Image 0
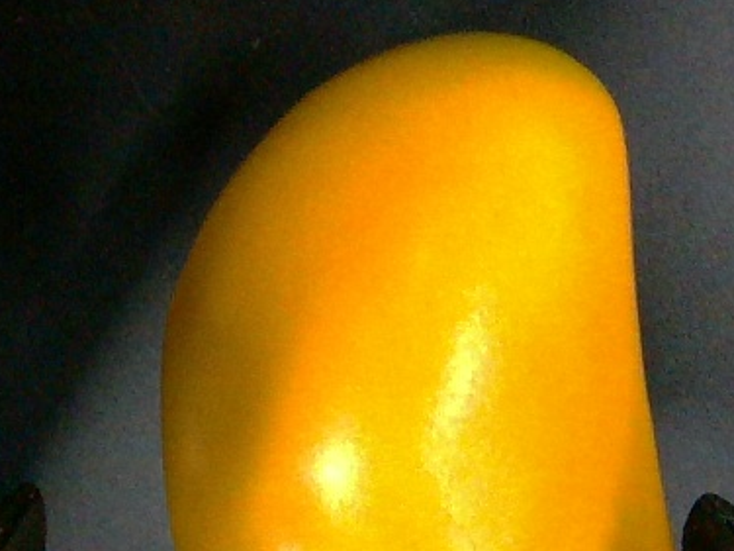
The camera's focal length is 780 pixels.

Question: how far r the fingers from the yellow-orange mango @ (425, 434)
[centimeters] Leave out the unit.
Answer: 3.0

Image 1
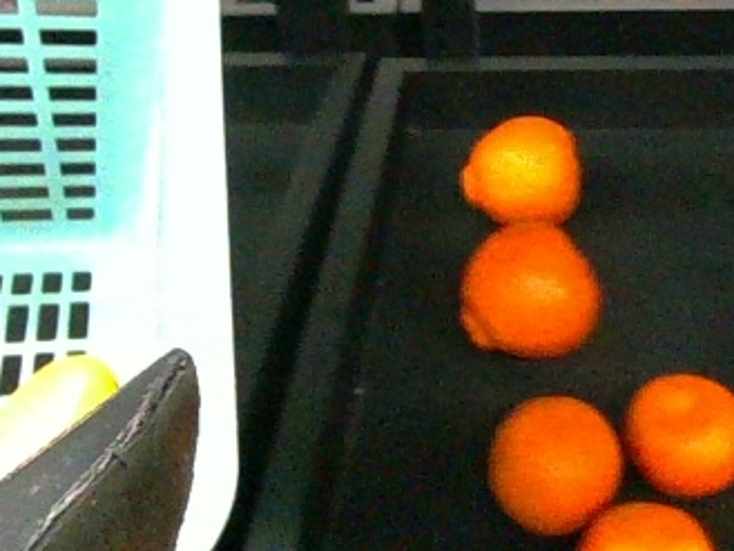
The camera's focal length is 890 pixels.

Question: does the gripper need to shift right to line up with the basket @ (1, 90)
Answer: no

